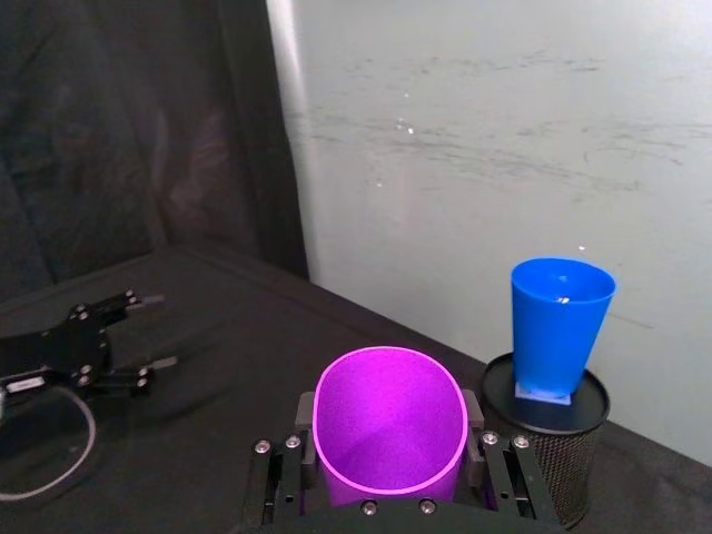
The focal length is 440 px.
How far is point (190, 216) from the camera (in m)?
0.86
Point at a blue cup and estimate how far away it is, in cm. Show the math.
Position in the image: (542, 284)
Opposite edges: (563, 258), (563, 395)
Apparent span = 395 − 258 = 137 px
True span ≈ 9.3 cm
Depth = focal length × true span / apparent span = 440 × 9.3 / 137 = 29.9 cm
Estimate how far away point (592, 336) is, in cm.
26.9
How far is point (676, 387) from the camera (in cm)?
59.7
